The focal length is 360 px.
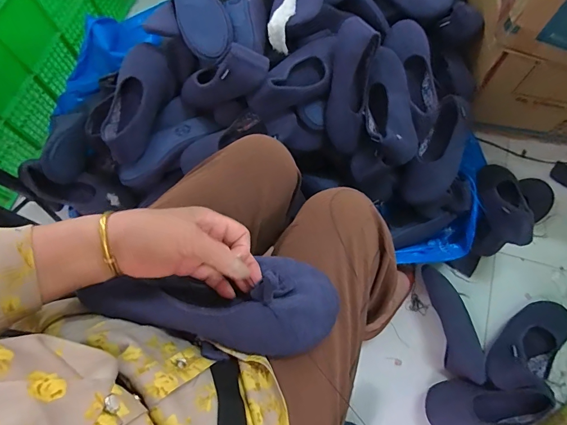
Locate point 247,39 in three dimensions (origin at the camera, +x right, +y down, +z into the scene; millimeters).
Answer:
(-76, -368, 763)

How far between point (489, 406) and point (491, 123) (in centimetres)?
67.5

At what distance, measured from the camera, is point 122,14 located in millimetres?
1201

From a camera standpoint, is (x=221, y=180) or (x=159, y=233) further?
(x=221, y=180)

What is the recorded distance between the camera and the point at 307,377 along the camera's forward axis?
0.341 m

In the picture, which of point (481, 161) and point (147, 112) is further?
point (481, 161)

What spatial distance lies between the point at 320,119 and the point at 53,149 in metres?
0.580

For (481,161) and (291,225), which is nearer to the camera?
(291,225)

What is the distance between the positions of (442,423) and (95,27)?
133.3cm

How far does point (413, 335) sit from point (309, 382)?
0.561m

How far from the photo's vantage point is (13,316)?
0.288 metres

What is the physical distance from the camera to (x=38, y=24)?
0.898 meters

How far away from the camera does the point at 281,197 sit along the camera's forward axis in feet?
1.502

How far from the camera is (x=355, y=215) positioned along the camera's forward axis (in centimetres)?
40.9

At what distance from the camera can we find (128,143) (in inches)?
29.37

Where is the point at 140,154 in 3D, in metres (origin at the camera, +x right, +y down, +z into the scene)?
(-0.309, -0.124, 0.773)

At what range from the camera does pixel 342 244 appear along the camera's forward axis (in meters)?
0.390

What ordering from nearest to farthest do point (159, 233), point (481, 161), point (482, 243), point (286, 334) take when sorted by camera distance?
point (159, 233) < point (286, 334) < point (482, 243) < point (481, 161)

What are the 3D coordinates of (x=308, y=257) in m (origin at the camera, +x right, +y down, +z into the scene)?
(0.028, 0.050, 0.399)

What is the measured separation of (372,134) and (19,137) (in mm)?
908

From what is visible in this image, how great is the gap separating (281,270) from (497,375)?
631 millimetres

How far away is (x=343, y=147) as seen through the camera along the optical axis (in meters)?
0.797

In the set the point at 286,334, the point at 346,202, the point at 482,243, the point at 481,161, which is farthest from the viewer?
the point at 481,161
